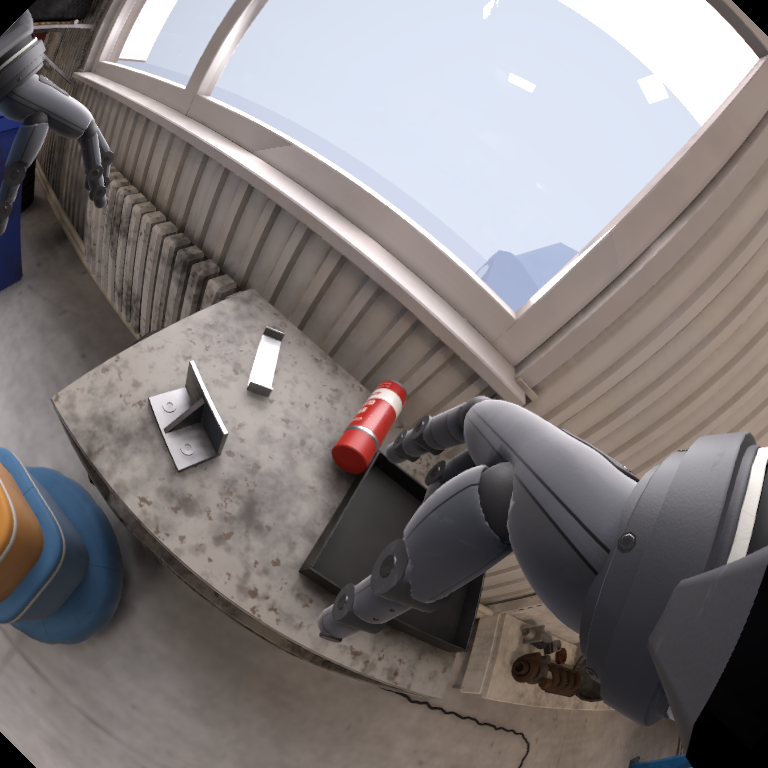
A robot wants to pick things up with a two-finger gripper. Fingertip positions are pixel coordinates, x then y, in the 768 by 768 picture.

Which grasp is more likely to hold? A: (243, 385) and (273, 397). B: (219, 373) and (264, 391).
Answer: A

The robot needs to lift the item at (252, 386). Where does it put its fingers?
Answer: [[236, 382], [280, 400]]

